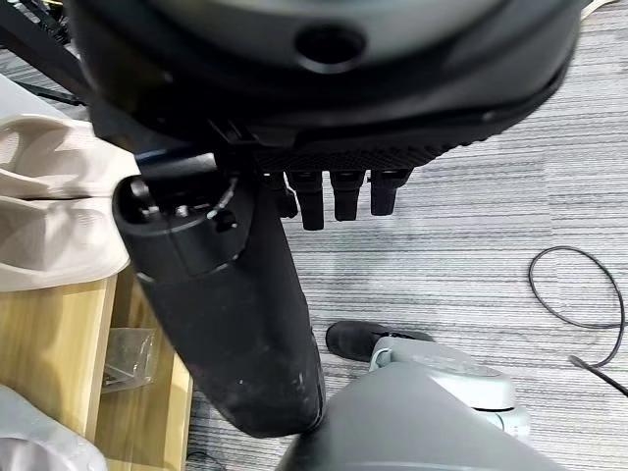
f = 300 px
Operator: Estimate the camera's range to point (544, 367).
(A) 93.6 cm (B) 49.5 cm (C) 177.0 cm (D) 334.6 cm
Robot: (B) 49.5 cm
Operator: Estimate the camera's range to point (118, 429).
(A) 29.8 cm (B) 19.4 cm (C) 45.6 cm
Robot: (C) 45.6 cm
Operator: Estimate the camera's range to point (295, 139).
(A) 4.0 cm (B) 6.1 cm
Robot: (B) 6.1 cm
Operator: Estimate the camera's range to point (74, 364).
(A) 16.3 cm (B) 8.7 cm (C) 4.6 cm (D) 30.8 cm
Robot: (D) 30.8 cm
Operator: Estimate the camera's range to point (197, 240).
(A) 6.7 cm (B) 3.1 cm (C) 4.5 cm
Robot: (A) 6.7 cm
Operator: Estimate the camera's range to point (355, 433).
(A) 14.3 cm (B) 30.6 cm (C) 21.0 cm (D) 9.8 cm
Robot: (D) 9.8 cm
